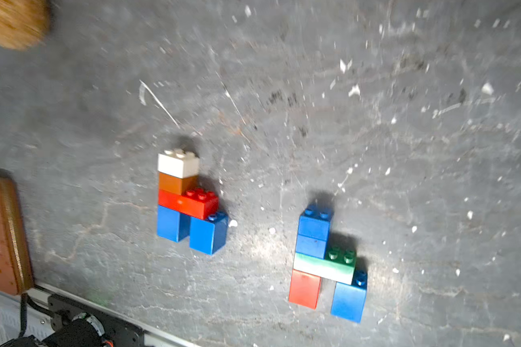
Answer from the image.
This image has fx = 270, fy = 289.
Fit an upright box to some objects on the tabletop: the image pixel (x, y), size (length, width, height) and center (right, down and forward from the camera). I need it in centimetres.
- toy brick structure: [185, 209]; [10.3, 8.3, 3.2]; [-7.5, 3.2, 33.7] cm

